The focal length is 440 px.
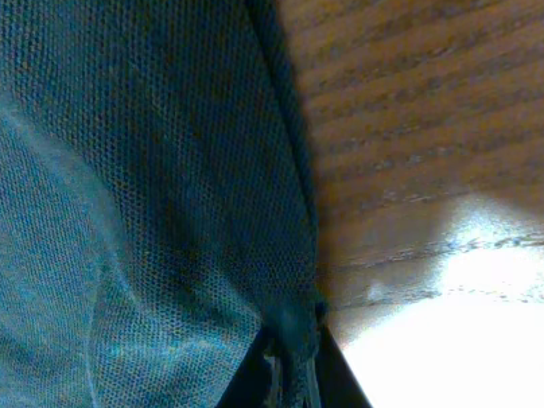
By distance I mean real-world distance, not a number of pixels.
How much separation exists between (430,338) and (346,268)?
0.023m

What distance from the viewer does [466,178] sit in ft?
0.223

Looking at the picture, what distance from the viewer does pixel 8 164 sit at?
0.092 metres

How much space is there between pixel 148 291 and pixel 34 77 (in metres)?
0.046

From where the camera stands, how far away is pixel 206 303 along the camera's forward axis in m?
0.094

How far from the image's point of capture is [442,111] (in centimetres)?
6.4

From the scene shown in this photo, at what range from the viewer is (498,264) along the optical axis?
2.91 inches

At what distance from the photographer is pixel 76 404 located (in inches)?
5.14

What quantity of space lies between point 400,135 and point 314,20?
0.022 m

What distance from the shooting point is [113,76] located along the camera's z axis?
0.240ft

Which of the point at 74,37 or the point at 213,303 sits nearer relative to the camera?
the point at 74,37

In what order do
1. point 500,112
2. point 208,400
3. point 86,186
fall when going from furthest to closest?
point 208,400, point 86,186, point 500,112

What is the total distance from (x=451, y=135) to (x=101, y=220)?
0.222ft

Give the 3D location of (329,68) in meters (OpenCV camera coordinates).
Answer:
(0.009, -0.021, 0.066)

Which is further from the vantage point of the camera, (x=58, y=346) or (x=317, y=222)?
(x=58, y=346)

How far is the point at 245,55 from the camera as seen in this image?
6.8 cm

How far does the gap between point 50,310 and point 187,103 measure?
0.073m

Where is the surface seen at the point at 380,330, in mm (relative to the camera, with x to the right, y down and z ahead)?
(22, 26, 89)

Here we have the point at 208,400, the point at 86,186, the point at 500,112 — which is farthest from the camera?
the point at 208,400

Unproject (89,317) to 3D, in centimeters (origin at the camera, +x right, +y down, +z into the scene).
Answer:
(-4.5, 2.8, 11.0)

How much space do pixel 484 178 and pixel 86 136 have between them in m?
0.068

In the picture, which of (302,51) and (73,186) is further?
(73,186)

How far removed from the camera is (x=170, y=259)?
8.9 centimetres
